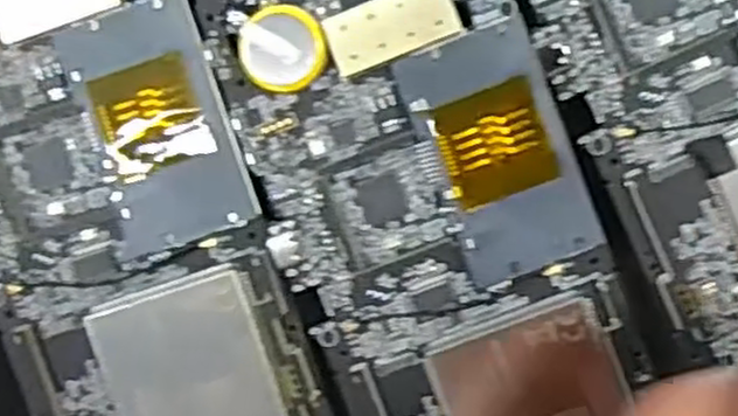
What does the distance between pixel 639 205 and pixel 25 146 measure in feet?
0.489

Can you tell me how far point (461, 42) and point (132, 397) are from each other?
11.8 cm

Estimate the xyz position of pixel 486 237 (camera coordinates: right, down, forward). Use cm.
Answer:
(2.8, 0.7, 20.1)

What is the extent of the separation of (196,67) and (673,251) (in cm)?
12.1

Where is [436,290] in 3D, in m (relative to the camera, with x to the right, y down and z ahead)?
(0.016, 0.020, 0.208)

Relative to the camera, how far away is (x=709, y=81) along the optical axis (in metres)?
0.195

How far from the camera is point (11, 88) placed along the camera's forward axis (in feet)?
0.699

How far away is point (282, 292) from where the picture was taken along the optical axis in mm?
212

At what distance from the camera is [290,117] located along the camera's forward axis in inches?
8.15

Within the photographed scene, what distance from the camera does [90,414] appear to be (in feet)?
0.730

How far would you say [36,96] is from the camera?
8.37 inches

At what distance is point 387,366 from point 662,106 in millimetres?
90

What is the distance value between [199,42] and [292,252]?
55 millimetres

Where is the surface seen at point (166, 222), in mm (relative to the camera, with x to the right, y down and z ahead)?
(-49, 3, 212)

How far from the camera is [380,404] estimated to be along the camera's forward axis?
0.212m

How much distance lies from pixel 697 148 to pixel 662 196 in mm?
14

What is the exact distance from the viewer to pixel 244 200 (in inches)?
8.26

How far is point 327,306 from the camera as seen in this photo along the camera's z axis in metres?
0.211
